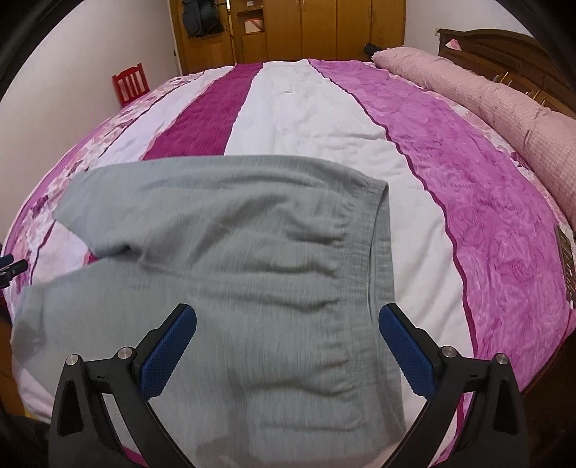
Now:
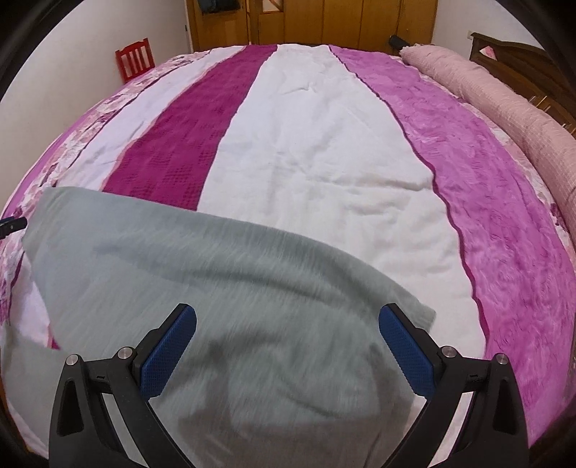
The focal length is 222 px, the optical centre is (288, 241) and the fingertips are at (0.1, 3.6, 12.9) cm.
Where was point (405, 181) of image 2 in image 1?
[364, 134]
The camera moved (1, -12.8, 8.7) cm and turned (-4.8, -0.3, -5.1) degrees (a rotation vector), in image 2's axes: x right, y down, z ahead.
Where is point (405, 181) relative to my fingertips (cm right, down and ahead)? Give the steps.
Same point in image 1: (364, 134)
Lens distortion: too large to triangulate
Depth ≈ 23.0 cm
Right of the camera ≈ 13.9 cm
Down from the camera ≈ -7.1 cm
Offset = (right, down, depth) - fingertips = (13.9, -7.1, 23.0) - (0.1, 3.6, 12.9) = (13.8, -10.7, 10.1) cm
Between the fingers? no
